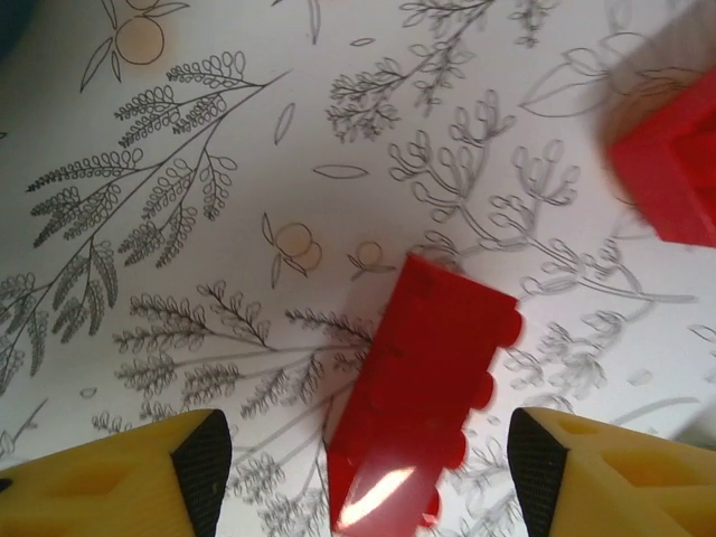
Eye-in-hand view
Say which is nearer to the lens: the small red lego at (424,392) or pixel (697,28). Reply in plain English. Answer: The small red lego at (424,392), by the look of it.
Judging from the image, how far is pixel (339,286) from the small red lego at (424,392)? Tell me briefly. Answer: Best guess: 3.9 cm.
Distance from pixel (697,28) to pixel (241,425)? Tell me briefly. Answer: About 16.7 cm apart.
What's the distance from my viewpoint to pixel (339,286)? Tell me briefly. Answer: Somewhere near 11.9 cm.
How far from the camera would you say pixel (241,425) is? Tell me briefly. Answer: Approximately 12.2 cm.
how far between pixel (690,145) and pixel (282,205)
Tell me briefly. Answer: Close to 9.9 cm.
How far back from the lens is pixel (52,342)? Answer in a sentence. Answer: The depth is 11.3 cm.
